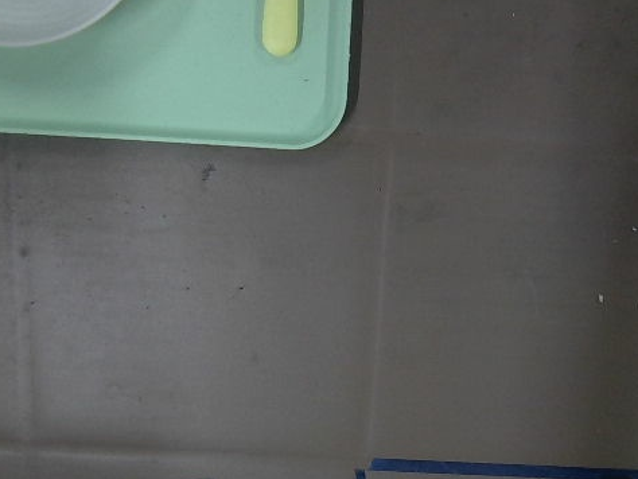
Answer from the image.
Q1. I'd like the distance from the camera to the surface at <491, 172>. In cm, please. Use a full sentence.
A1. The image puts the surface at <491, 172> at a depth of 41.0 centimeters.

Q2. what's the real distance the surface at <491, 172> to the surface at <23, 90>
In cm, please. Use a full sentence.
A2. The surface at <23, 90> lies at a distance from the surface at <491, 172> of about 30.6 centimeters.

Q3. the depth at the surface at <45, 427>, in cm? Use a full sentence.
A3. From the viewpoint of this photo, the surface at <45, 427> is 44.5 centimeters away.

